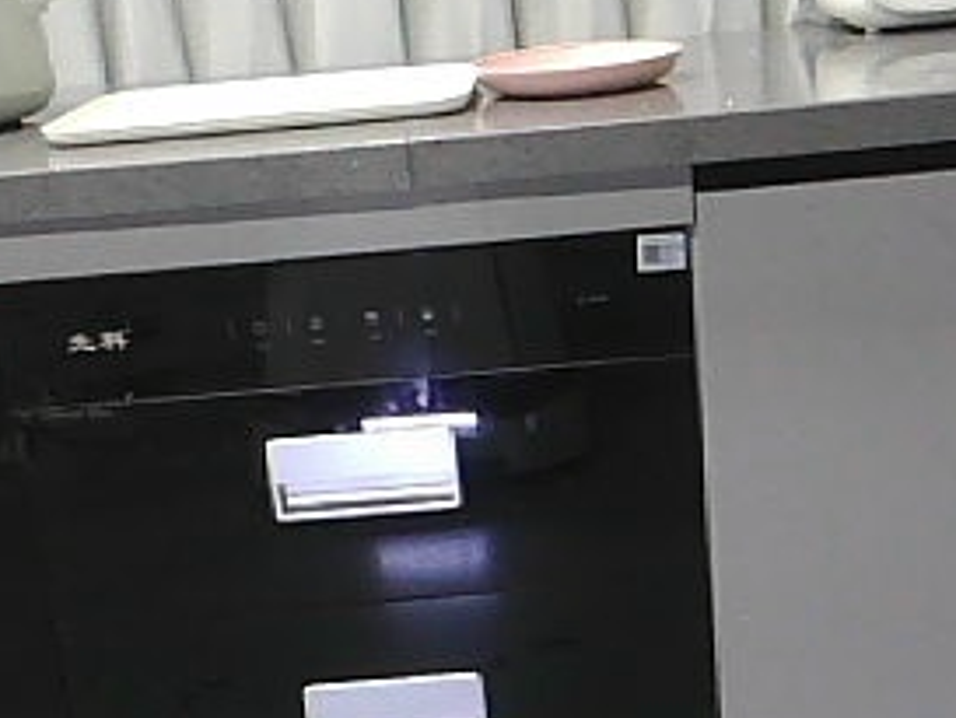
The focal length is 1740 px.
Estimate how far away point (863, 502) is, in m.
1.517
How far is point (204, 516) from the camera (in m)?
1.521
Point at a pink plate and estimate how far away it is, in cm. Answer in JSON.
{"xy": [555, 68], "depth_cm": 151.9}
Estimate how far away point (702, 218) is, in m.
1.421
